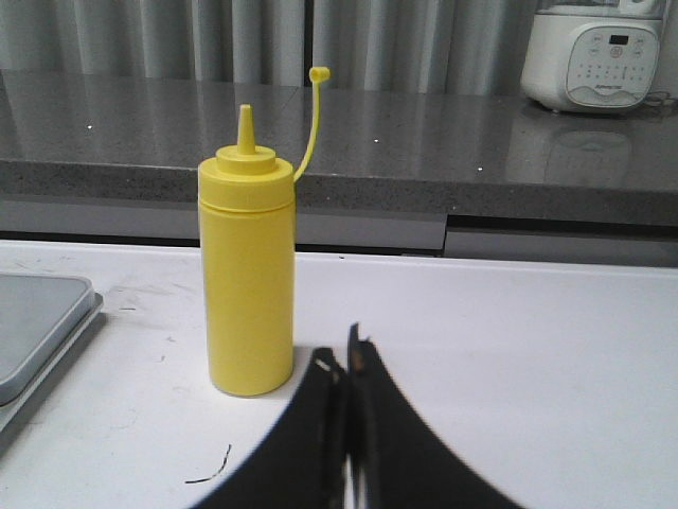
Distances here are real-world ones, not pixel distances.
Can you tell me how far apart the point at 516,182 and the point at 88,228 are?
479 millimetres

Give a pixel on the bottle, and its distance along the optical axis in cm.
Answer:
(249, 280), 33.7 cm

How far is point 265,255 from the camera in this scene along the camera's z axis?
13.09 inches

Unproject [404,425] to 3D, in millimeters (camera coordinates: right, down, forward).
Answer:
(10, 28, 80)

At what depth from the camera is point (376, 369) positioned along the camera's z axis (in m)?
0.099

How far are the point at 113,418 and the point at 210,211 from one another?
15.9 cm

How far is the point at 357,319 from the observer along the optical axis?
479 millimetres

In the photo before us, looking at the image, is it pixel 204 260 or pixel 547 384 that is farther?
pixel 547 384

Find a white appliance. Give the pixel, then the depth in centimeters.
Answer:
(592,54), 84.7 centimeters

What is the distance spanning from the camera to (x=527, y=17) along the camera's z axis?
111.0cm

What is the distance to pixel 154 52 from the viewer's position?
1106 millimetres

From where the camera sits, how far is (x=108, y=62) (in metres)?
1.132

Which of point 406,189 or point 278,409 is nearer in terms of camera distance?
point 278,409

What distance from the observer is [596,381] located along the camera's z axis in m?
0.414

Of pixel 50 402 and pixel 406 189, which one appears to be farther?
pixel 406 189

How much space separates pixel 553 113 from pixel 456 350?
673 millimetres

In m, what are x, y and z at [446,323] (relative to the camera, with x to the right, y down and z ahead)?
(0.101, 0.075, 0.479)

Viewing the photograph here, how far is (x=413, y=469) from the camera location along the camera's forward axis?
6.8 cm

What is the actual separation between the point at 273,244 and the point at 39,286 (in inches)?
8.98
